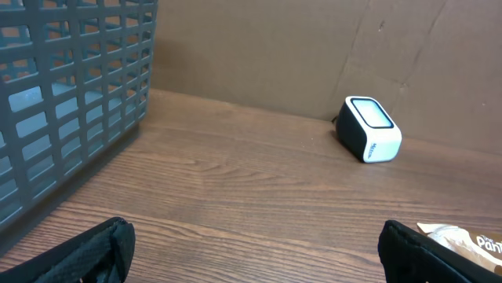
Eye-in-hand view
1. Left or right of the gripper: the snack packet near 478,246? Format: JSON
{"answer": "right"}
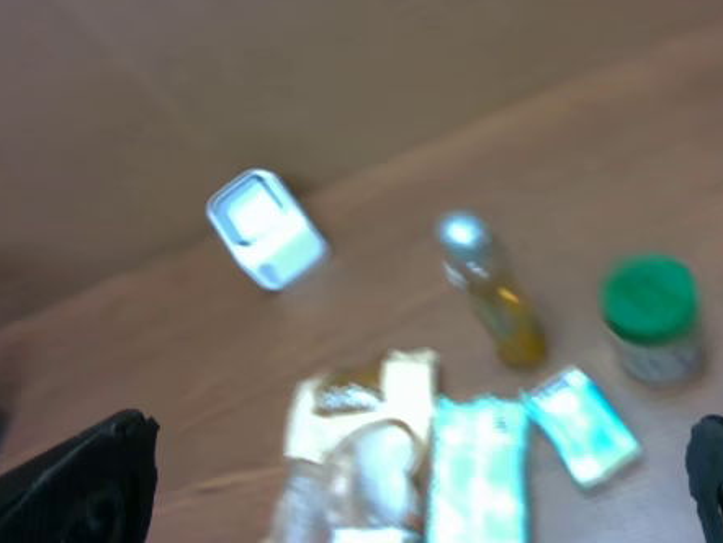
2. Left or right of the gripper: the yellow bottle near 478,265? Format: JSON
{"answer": "right"}
